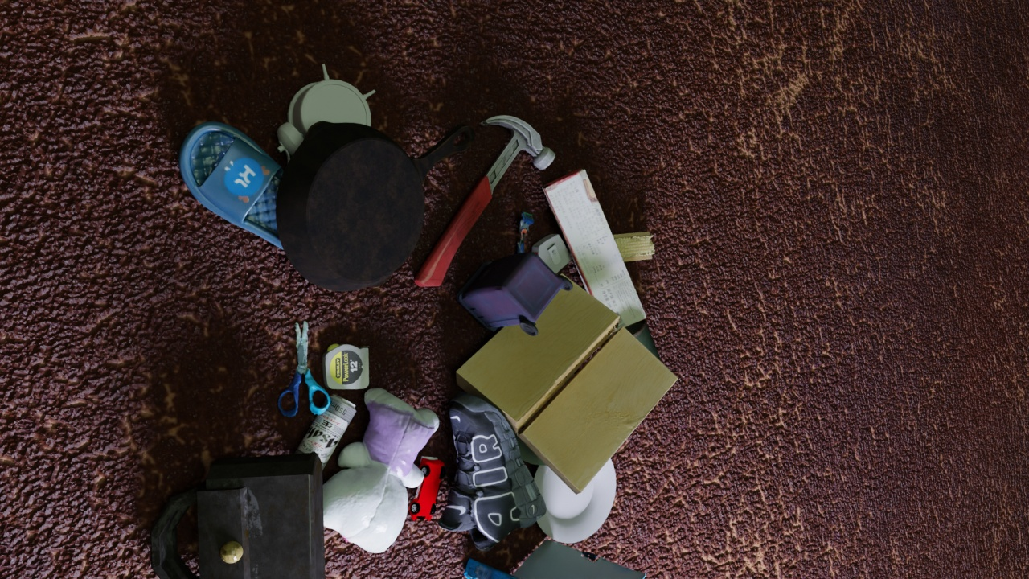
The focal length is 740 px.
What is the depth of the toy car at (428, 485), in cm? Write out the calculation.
Edge pixels: (434, 457), (418, 519)
Actual size across the line of sight ≈ 9.4 cm
Apparent size = √((434 - 418)² + (519 - 457)²) = 64 px
Distance = focal length · actual size / apparent size = 740 · 9.4 / 64 = 108.7 cm
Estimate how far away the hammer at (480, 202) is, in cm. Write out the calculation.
Edge pixels: (542, 142), (415, 282)
Actual size across the line of sight ≈ 29.1 cm
Apparent size = √((542 - 415)² + (282 - 142)²) = 189 px
Distance = focal length · actual size / apparent size = 740 · 29.1 / 189 = 113.9 cm
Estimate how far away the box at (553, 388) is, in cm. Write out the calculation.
Edge pixels: (498, 330), (623, 445)
Actual size across the line of sight ≈ 26.0 cm
Apparent size = √((623 - 498)² + (445 - 330)²) = 170 px
Distance = focal length · actual size / apparent size = 740 · 26.0 / 170 = 113.2 cm
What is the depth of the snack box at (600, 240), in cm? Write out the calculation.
Edge pixels: (563, 177), (628, 326)
Actual size across the line of sight ≈ 27.0 cm
Apparent size = √((628 - 563)² + (326 - 177)²) = 163 px
Distance = focal length · actual size / apparent size = 740 · 27.0 / 163 = 122.6 cm
